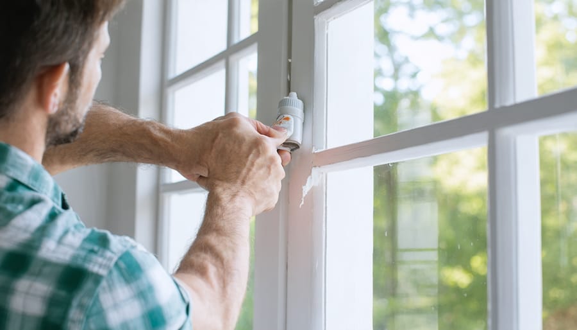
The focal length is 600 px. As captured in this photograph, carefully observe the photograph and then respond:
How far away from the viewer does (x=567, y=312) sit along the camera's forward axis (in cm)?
61

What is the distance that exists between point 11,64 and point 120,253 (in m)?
0.24

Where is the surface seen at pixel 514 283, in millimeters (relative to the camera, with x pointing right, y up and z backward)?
(241, -126, -643)

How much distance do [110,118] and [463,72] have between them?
1.93ft

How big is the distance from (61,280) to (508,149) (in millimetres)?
483

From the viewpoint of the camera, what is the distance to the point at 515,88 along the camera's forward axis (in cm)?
66

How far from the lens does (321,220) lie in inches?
37.8

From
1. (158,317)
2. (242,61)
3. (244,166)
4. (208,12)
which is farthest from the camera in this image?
(208,12)

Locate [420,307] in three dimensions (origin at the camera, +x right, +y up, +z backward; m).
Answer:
(0.18, -0.19, -0.81)

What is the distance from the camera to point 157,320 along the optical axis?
613 mm

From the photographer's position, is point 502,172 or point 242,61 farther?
point 242,61

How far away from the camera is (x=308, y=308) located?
96 cm

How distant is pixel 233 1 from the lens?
52.8 inches

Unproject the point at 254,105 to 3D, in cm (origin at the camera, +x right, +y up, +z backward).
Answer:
(-8, 13, -136)

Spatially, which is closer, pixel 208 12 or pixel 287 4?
pixel 287 4

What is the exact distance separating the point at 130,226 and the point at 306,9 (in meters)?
0.88

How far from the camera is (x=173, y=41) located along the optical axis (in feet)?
5.34

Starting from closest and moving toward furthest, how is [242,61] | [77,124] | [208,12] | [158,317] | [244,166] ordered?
1. [158,317]
2. [77,124]
3. [244,166]
4. [242,61]
5. [208,12]

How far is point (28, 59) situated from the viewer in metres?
0.65

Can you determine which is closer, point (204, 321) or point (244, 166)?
point (204, 321)

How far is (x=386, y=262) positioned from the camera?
2.90ft

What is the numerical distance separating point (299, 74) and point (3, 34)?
19.1 inches

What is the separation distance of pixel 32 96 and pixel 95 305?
0.86 feet
